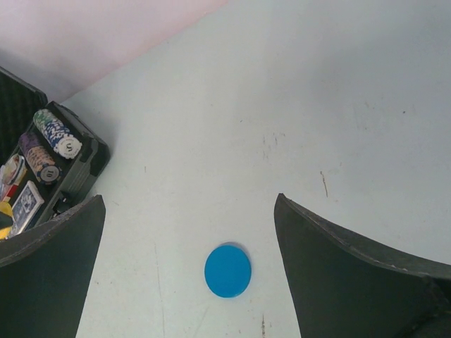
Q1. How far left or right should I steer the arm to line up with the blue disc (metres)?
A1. 0.037 to the right

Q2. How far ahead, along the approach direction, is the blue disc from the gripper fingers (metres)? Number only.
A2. 0.036

